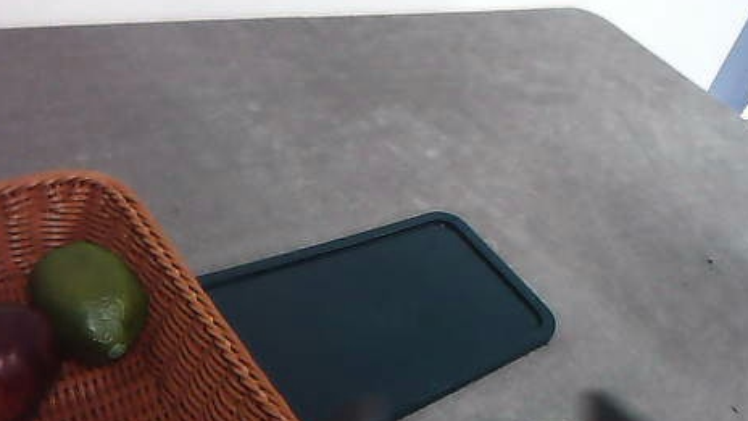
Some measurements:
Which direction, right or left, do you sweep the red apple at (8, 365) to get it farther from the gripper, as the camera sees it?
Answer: Left.
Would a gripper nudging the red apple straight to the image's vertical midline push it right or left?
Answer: Right.
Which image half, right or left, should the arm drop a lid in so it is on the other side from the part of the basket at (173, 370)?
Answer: Right.
